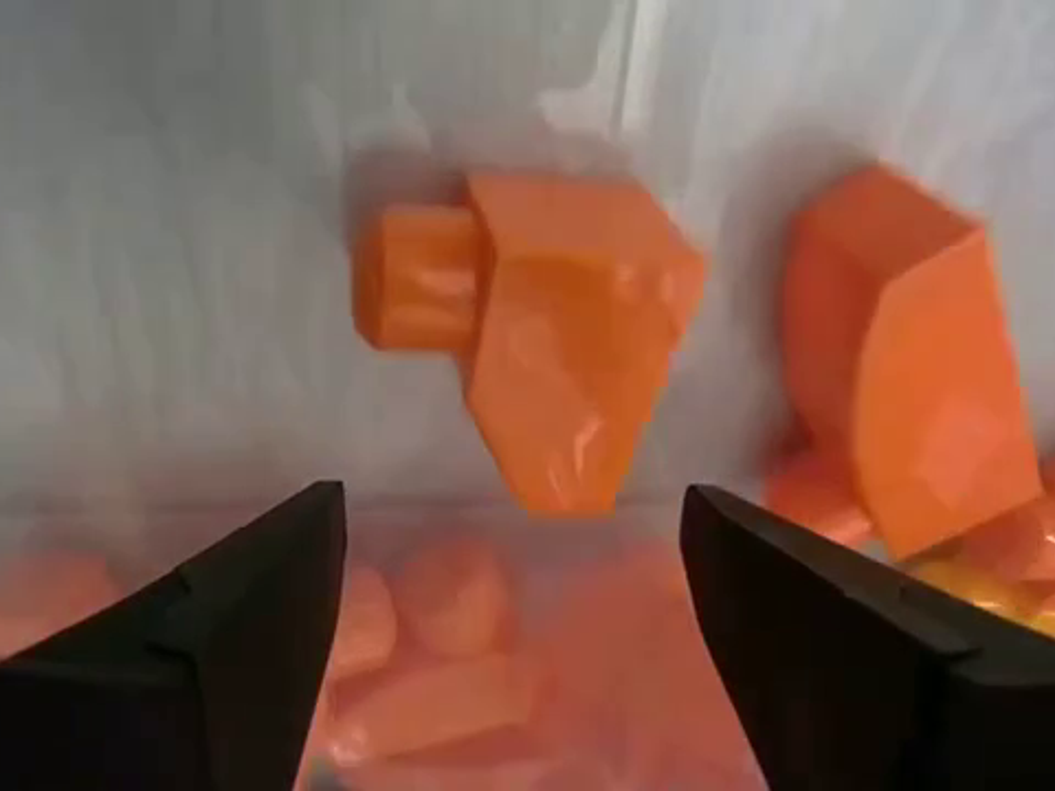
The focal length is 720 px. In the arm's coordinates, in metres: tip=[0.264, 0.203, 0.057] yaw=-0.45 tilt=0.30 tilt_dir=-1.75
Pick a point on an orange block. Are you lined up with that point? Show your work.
Orange block: at (557, 330)
Where the gripper would land: (496, 398)
Error right in the picture ≈ 0.011 m
Error up in the picture ≈ 0.013 m
Picture right, in the arm's axes = (cos(yaw), sin(yaw)) = (cos(-0.45), sin(-0.45)) = (0.900, -0.435)
Picture up, in the arm's axes = (-sin(yaw), cos(yaw)) = (0.435, 0.900)
Move = error right × picture right + error up × picture up = 0.011 × (0.900, -0.435) + 0.013 × (0.435, 0.900) = (0.016, 0.007) m
Target = tip + move = (0.264, 0.203) + (0.016, 0.007) = (0.280, 0.210) m
Distance to move = √(0.016² + 0.007²) = 0.017 m
Lined up (within 0.02 m)? 0.017 < 0.02, so yes
